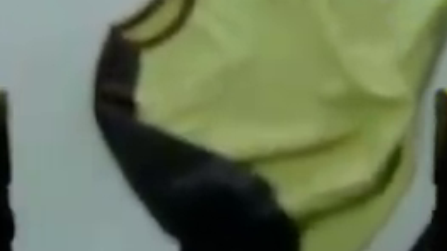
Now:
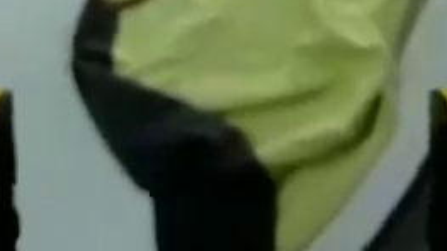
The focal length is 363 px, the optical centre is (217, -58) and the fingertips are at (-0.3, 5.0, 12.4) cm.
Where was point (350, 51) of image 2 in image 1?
[375, 101]
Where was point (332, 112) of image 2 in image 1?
[355, 163]
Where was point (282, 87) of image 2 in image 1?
[307, 136]
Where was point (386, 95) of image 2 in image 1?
[407, 144]
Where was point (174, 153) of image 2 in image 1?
[199, 203]
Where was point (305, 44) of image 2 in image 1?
[328, 92]
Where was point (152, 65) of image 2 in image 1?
[175, 111]
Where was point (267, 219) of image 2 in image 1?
out of view
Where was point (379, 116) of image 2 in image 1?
[400, 164]
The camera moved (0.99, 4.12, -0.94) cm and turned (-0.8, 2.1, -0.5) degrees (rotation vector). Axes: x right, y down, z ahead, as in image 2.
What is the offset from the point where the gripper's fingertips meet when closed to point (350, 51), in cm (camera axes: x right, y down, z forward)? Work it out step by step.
Same point in image 1: (375, 101)
Lens distortion: too large to triangulate
Depth ≈ 27.7 cm
Right of the camera ≈ 11.1 cm
Down from the camera ≈ 9.1 cm
From the fingertips = (right, down, depth) − fingertips = (11.1, 9.1, 27.7) − (-0.3, 5.0, 12.4) = (11.4, 4.1, 15.3) cm
Between the fingers? no
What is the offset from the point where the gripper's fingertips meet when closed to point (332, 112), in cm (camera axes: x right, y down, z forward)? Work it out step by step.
Same point in image 1: (355, 163)
Lens distortion: too large to triangulate
Depth ≈ 25.2 cm
Right of the camera ≈ 9.0 cm
Down from the camera ≈ 13.4 cm
From the fingertips = (right, down, depth) − fingertips = (9.0, 13.4, 25.2) − (-0.3, 5.0, 12.4) = (9.3, 8.4, 12.8) cm
Between the fingers? no
